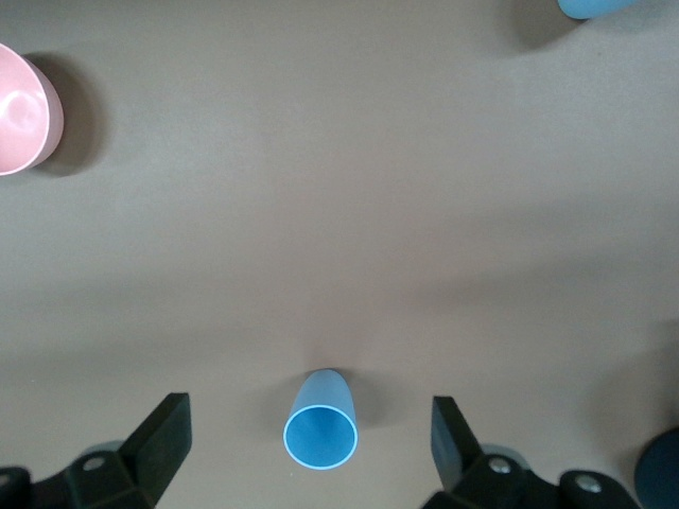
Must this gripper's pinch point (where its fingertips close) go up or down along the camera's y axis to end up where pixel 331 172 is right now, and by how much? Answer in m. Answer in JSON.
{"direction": "up", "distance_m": 0.155}

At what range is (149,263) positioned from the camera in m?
0.50

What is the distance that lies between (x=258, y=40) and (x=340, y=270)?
271 millimetres

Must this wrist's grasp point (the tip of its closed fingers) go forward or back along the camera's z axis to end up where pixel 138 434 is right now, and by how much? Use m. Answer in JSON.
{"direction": "back", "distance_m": 0.043}

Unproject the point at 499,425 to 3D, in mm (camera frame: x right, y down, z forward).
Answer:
(205, 221, 532)

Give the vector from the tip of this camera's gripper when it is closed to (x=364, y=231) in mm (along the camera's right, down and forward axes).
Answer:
(37, -88, 318)

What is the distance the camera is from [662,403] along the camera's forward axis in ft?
1.69

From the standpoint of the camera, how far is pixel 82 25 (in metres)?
0.44

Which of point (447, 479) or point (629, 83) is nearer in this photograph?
point (447, 479)

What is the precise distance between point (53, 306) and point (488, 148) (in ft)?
1.85

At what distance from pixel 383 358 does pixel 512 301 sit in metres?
0.17

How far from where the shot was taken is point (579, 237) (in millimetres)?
474

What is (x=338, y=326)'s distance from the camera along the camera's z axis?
51.0cm

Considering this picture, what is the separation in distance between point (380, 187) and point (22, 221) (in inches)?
17.10

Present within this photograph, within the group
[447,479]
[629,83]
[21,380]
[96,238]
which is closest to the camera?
[447,479]

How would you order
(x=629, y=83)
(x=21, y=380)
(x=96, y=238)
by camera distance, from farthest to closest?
(x=21, y=380) → (x=96, y=238) → (x=629, y=83)

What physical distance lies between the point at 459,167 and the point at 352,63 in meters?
0.16

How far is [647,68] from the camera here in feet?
1.42

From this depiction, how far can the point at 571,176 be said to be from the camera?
1.505 ft

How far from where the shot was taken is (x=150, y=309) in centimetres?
51.4

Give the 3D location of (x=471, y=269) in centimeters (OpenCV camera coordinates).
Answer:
(15.4, 1.6, 48.7)

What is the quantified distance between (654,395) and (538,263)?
0.772 feet

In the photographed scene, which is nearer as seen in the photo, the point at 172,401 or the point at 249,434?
the point at 172,401

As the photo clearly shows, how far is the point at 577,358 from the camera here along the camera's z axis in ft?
1.66

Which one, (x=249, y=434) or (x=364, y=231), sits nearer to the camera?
(x=364, y=231)

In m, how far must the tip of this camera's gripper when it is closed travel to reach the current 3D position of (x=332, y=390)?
0.31

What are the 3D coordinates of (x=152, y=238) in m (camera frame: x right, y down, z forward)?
(-0.229, -0.022, 0.494)
